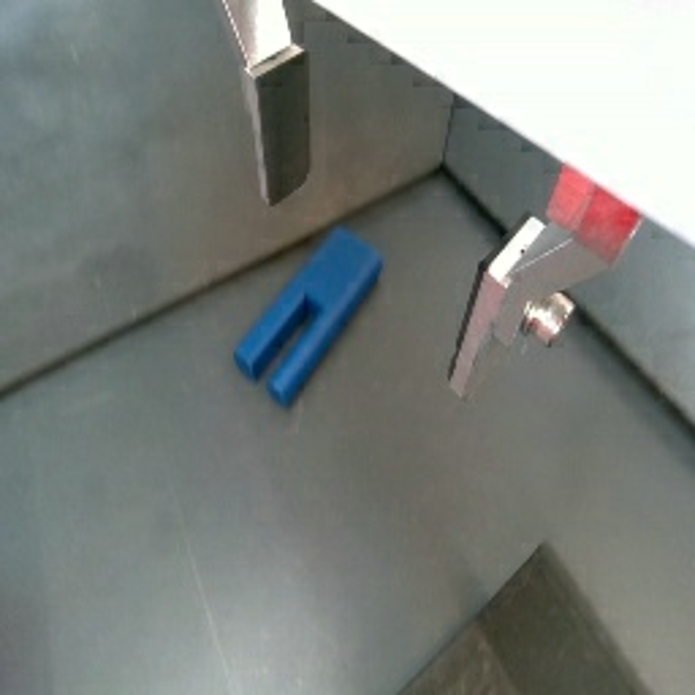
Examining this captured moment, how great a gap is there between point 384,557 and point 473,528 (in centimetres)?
4.6

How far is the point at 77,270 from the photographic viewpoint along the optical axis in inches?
9.84

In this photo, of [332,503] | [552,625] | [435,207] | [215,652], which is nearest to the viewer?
[552,625]

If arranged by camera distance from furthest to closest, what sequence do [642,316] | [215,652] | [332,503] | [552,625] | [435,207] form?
[435,207] > [642,316] > [332,503] > [215,652] > [552,625]

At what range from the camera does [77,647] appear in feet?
0.611

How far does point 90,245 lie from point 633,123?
0.886ft

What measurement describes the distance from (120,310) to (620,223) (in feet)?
0.851

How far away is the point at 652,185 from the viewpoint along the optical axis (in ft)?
0.201

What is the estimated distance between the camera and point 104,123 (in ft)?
0.813

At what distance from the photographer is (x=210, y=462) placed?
22.7 centimetres

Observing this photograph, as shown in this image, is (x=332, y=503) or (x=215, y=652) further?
(x=332, y=503)

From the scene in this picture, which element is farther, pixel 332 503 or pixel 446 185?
pixel 446 185

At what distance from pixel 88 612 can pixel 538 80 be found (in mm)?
229

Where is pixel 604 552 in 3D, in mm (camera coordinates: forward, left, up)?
(204, -128, -74)

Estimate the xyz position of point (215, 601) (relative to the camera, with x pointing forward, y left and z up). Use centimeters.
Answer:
(19.5, 5.7, -8.7)

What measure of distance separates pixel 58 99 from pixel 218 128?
88mm

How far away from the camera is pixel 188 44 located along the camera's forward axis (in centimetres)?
26.0

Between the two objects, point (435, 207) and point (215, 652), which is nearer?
point (215, 652)

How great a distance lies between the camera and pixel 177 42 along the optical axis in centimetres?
25.8

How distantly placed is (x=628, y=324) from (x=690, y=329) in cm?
2.8

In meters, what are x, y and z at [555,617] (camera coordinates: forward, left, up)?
(0.163, -0.084, -0.078)

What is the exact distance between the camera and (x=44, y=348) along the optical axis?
0.812 ft

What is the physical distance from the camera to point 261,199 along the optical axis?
0.285 metres
